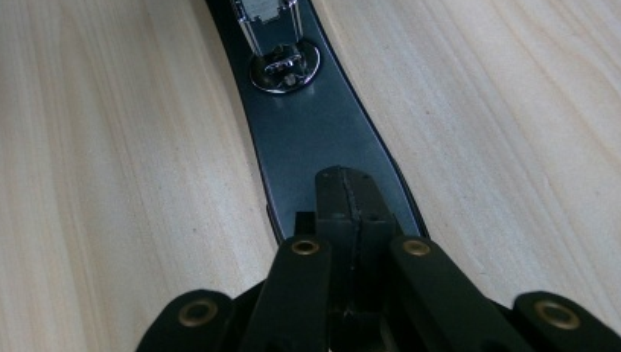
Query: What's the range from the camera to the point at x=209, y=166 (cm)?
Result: 13.7
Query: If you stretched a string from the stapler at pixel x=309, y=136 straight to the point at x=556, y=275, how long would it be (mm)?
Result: 99
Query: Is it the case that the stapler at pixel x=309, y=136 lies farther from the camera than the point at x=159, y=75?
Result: nope
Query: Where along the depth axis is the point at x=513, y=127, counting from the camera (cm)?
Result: 12.8
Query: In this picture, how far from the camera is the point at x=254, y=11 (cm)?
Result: 9.8
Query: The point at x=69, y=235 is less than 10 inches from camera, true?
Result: yep
